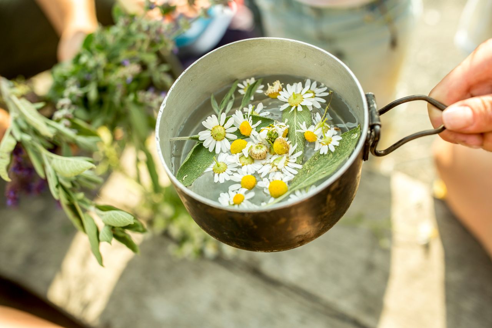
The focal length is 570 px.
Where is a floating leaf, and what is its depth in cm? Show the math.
Pixel: (324, 163)
Endpoints: (275, 202), (360, 133)
Span in the image = sqrt((360 - 275)^2 + (202 - 133)^2) = 109 px
Real span ≈ 6.4 cm
Depth = focal length * real span / span in the image = 570 * 6.4 / 109 = 33.5 cm
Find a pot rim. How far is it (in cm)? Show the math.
Pixel: (281, 203)
Endpoints: (161, 160), (368, 120)
Span in the image = sqrt((368 - 161)^2 + (160 - 120)^2) = 211 px
Real span ≈ 11.3 cm
Depth = focal length * real span / span in the image = 570 * 11.3 / 211 = 30.5 cm
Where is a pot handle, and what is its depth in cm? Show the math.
Pixel: (377, 124)
Endpoints: (365, 139), (442, 103)
Span in the image = sqrt((442 - 365)^2 + (139 - 103)^2) = 85 px
Real span ≈ 4.8 cm
Depth = focal length * real span / span in the image = 570 * 4.8 / 85 = 32.2 cm
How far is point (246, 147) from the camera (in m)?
0.35
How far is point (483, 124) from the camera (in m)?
0.37
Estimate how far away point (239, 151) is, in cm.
35.6
